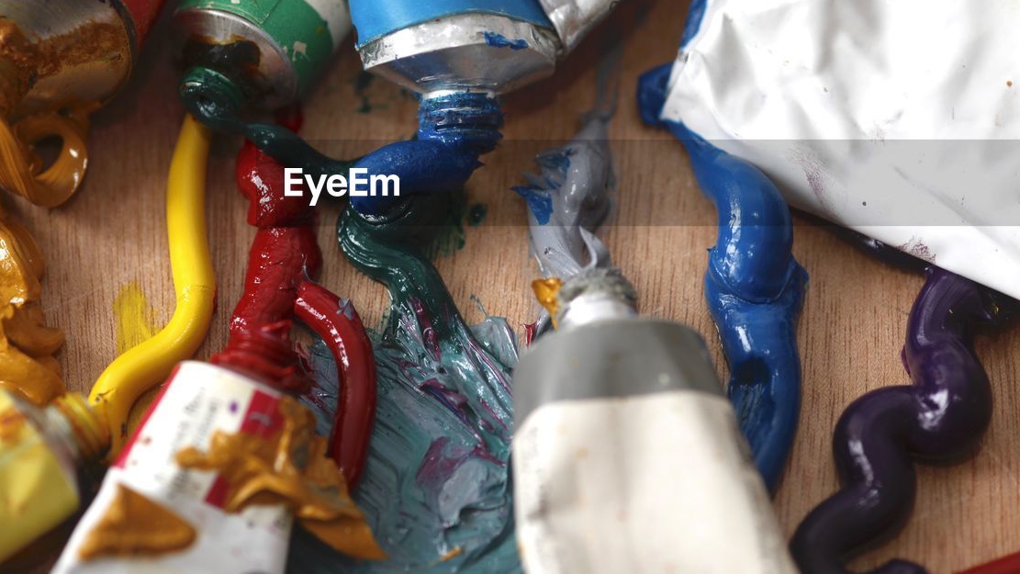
Prompt: The paint tube seen at x=214, y=484 is less than 10 inches from camera, true?
Response: yep

Prompt: Estimate the distance between the camera and the spot at pixel x=43, y=140. (Unit: inches)
Response: 9.7

Prompt: The spot at pixel x=389, y=43 is how far from the camera in inches?
Response: 9.0

